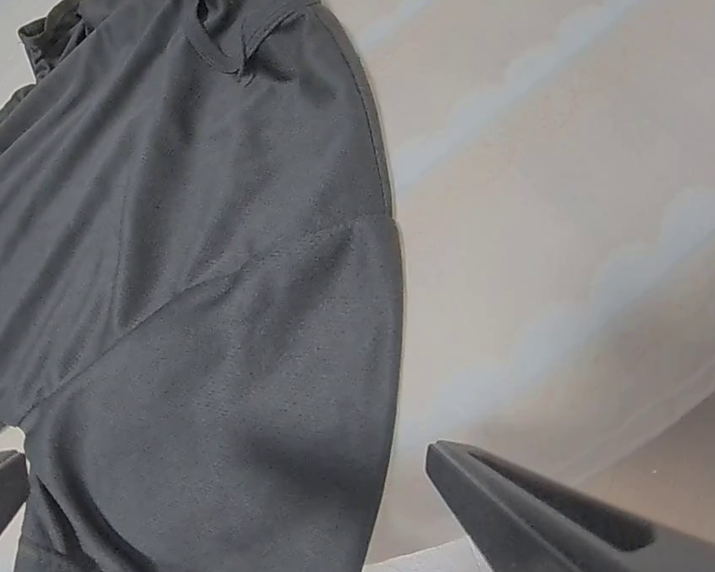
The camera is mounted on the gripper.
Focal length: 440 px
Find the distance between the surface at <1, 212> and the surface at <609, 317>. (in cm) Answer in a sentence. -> The distance from the surface at <1, 212> to the surface at <609, 317> is 35.4 centimeters.
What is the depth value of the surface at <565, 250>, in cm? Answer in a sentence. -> The distance from the camera to the surface at <565, 250> comes out to 13.3 centimeters.
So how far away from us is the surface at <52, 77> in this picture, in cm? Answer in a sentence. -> The distance from the camera to the surface at <52, 77> comes out to 26.7 centimeters.
